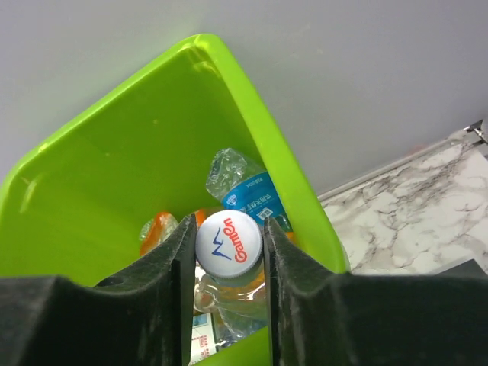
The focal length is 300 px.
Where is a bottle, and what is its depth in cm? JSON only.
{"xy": [234, 274], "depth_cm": 11.8}
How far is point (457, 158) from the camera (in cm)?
49.7
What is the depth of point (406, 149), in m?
0.526
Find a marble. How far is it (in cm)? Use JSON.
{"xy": [415, 219], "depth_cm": 48.2}
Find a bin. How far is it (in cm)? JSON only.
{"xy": [131, 159], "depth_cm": 37.0}
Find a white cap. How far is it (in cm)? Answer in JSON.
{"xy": [229, 238], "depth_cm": 12.5}
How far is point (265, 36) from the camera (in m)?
0.318
